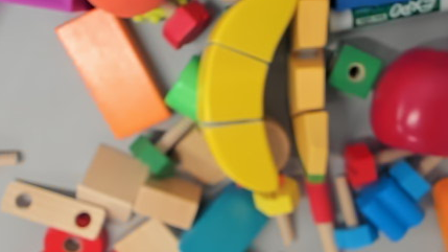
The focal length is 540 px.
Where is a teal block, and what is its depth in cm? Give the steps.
Location: (230, 223)
Endpoints: (202, 214), (244, 251)
Size in the image = sqrt((244 - 202)^2 + (251 - 214)^2) = 56 px
Physical size ≈ 4.4 cm
Depth = focal length * physical size / size in the image = 540 * 4.4 / 56 = 42.4 cm
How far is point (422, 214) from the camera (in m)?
0.403
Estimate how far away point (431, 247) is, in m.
0.449
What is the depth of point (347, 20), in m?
0.380
